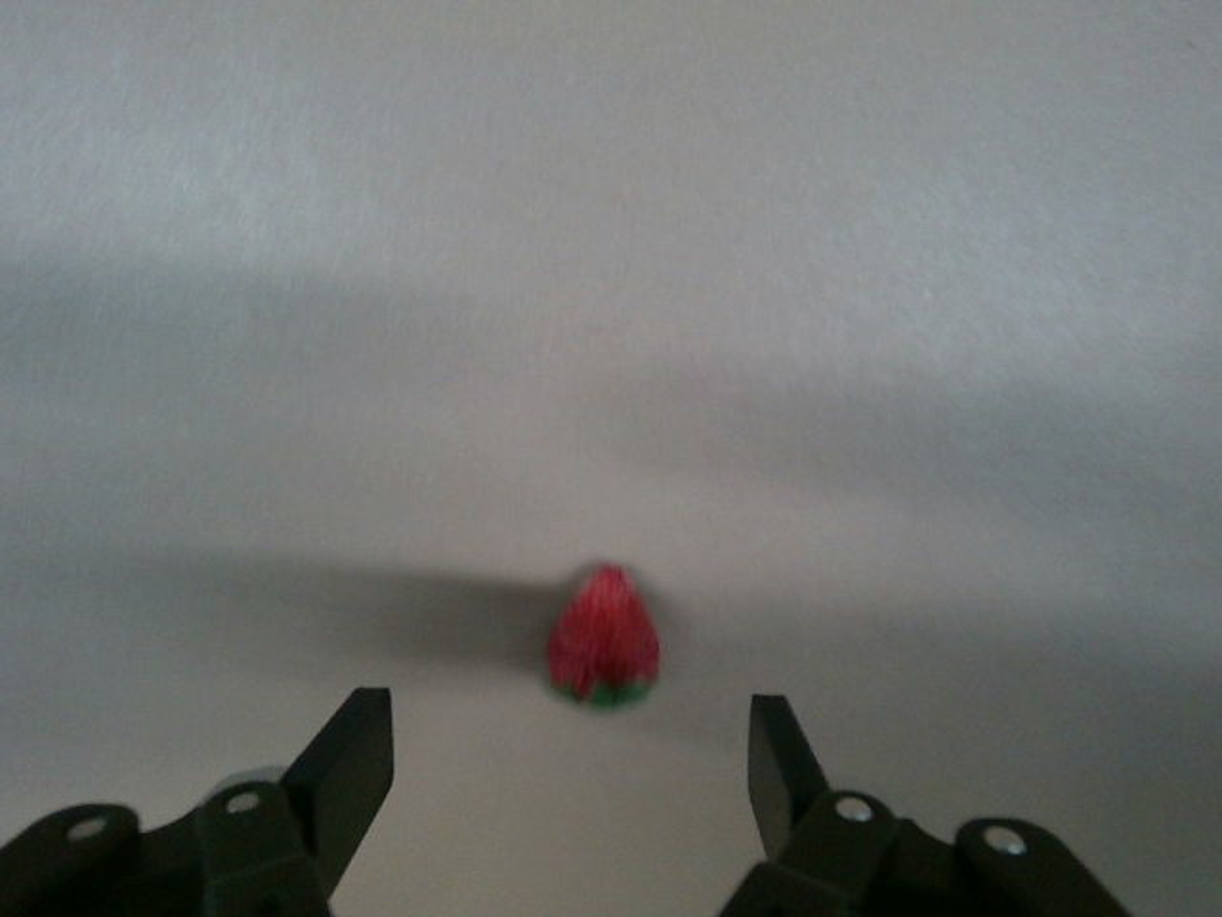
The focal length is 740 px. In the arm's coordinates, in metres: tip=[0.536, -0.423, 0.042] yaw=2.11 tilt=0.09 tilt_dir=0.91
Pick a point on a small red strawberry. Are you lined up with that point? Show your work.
Small red strawberry: at (604, 640)
Where the gripper would land: (574, 660)
Gap right in the picture ≈ 0.008 m
Gap up in the picture ≈ 0.006 m
Picture right, in the arm's axes = (cos(yaw), sin(yaw)) = (cos(2.11), sin(2.11)) = (-0.513, 0.858)
Picture up, in the arm's axes = (-sin(yaw), cos(yaw)) = (-0.858, -0.513)
Move = gap right × picture right + gap up × picture up = 0.008 × (-0.513, 0.858) + 0.006 × (-0.858, -0.513) = (-0.009, 0.004) m
Target = tip + move = (0.536, -0.423) + (-0.009, 0.004) = (0.527, -0.419) m
Length of the move = √((-0.009)² + 0.004²) = 0.010 m
Lined up (within 0.02 m)? 0.010 < 0.02, so yes
